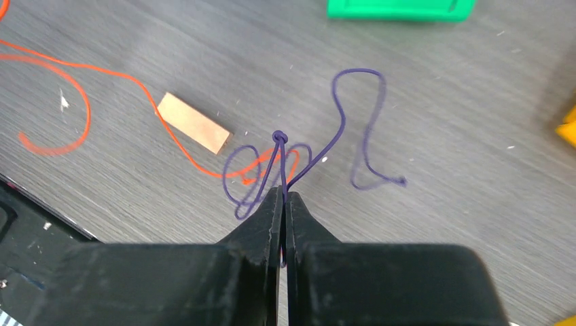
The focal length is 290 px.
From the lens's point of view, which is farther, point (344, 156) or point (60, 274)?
point (344, 156)

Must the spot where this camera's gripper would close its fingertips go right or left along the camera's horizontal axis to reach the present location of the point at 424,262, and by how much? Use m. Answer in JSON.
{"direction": "right", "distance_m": 0.019}

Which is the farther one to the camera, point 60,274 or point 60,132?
point 60,132

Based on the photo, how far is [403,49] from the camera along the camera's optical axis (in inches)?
11.06

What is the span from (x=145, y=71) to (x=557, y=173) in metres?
0.41

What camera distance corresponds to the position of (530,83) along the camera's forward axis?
271 mm

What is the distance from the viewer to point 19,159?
0.31 metres

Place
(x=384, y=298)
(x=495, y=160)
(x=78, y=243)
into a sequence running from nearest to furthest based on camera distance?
(x=384, y=298) < (x=495, y=160) < (x=78, y=243)

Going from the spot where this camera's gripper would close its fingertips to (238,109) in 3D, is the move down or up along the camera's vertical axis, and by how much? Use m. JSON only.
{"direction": "up", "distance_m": 0.071}

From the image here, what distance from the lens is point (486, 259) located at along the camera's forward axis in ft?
0.89

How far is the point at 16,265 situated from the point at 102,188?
0.12 metres

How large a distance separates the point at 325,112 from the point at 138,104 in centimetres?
19.0

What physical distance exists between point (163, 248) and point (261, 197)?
254mm

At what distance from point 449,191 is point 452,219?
0.03m

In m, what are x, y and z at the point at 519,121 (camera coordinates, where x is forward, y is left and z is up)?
(0.271, -0.214, 0.040)

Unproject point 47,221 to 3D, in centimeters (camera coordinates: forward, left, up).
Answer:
(30.2, 25.2, -5.9)

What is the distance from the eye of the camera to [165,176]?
11.60 inches

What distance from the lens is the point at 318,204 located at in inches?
11.13

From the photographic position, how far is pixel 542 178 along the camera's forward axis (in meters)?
0.27

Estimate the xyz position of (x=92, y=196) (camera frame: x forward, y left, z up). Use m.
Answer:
(0.300, 0.203, -0.034)

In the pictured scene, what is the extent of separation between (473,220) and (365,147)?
121mm

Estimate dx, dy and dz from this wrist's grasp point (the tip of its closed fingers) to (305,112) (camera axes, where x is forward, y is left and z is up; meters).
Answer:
(0.137, -0.018, 0.067)

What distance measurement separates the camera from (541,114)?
270mm

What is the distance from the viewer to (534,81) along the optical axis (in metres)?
0.27

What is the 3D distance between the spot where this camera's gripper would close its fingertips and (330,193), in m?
0.14

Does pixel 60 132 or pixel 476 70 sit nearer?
pixel 476 70

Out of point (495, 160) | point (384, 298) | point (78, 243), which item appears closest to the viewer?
point (384, 298)
